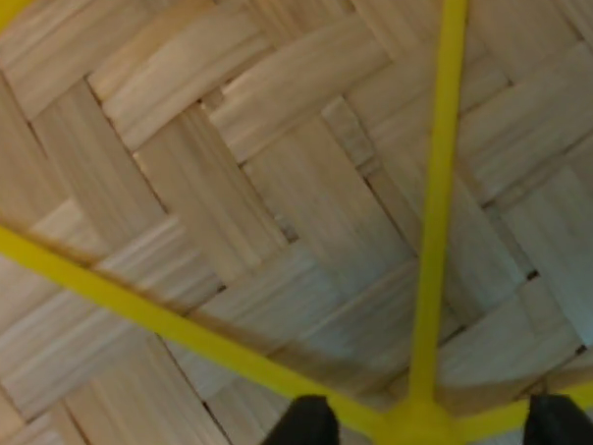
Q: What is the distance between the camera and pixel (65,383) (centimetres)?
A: I'd estimate 16.5 centimetres.
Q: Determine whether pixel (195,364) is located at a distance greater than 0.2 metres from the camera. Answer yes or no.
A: no
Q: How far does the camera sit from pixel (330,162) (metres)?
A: The camera is 0.161 metres from pixel (330,162).
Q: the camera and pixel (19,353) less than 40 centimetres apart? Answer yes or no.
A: yes
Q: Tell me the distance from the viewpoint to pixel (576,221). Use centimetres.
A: Estimated at 16.0 centimetres.
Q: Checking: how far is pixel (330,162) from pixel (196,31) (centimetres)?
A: It comes to 3.3 centimetres.
